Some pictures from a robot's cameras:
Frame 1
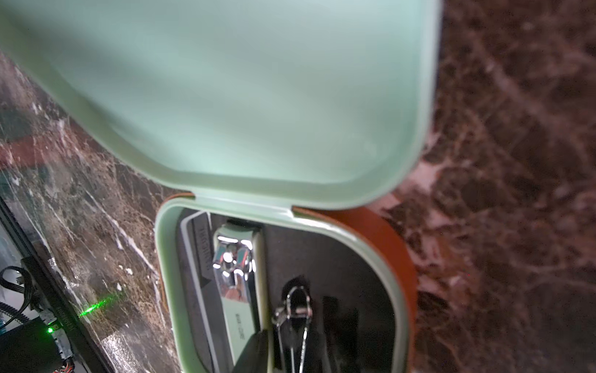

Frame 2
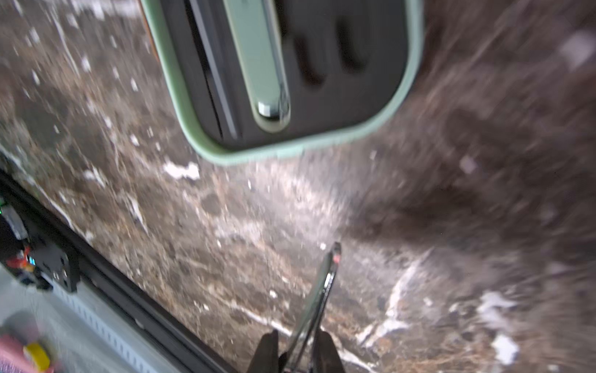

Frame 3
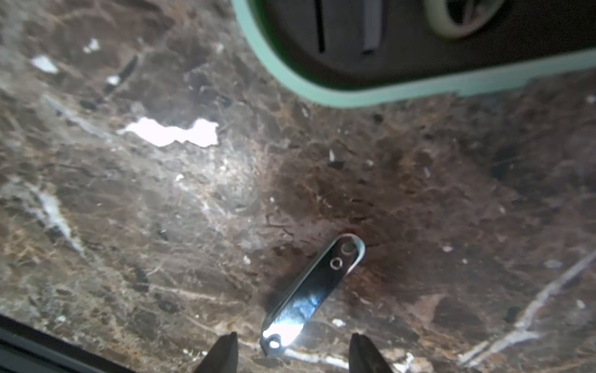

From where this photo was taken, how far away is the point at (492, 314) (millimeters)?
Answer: 97
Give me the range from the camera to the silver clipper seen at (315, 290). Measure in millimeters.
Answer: 92
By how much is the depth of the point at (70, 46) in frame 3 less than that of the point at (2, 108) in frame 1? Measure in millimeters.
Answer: 155
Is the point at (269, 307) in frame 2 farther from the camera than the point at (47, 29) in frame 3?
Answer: yep
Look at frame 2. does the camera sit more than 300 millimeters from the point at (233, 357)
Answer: nope
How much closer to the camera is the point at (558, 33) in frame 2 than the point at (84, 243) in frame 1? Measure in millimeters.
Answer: 125
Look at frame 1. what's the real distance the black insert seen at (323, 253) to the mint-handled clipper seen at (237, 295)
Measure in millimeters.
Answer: 36
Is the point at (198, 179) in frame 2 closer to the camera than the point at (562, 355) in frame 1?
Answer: nope
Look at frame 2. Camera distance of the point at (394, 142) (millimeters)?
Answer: 106
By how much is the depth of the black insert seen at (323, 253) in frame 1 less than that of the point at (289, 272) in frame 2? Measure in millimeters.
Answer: 68
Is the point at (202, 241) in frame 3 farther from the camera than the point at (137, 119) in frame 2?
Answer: nope
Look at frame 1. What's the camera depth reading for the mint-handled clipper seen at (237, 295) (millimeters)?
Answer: 87
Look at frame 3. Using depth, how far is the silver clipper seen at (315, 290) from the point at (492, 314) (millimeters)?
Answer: 72
